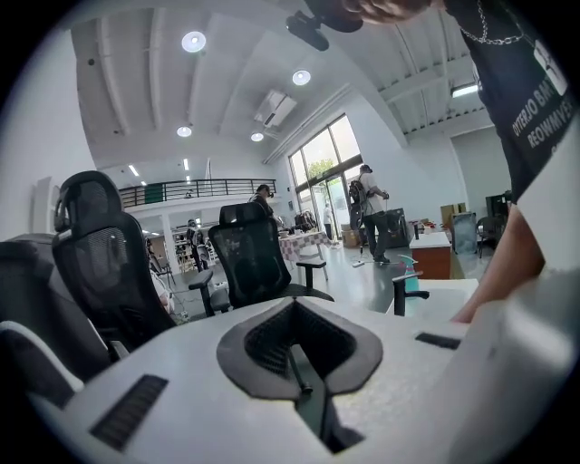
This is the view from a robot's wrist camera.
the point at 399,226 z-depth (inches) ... 100.3
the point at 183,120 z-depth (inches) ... 147.0
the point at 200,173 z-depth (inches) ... 203.3
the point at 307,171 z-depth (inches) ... 221.6
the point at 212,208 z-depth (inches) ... 211.2
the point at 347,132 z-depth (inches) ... 156.1
